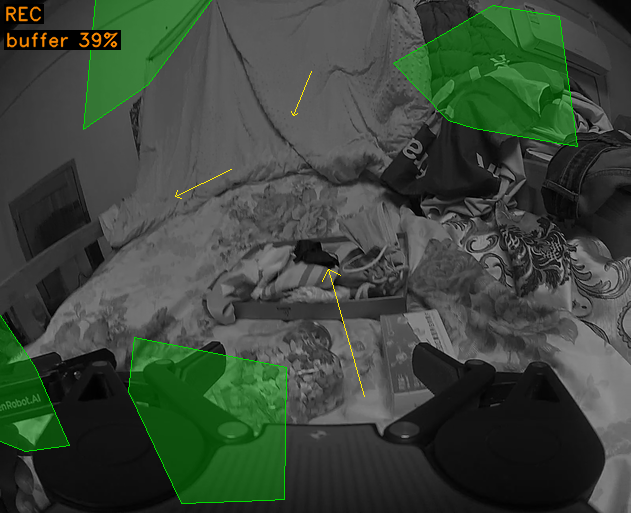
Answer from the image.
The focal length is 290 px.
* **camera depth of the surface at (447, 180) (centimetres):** 55.9
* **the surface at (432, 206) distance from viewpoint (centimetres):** 62.1
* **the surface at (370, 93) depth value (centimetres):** 86.5
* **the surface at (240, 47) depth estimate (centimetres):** 87.9
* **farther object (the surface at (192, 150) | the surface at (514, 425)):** surface at (192, 150)
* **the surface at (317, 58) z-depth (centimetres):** 90.3
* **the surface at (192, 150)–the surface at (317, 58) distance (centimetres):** 58.8
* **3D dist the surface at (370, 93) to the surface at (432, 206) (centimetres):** 53.8
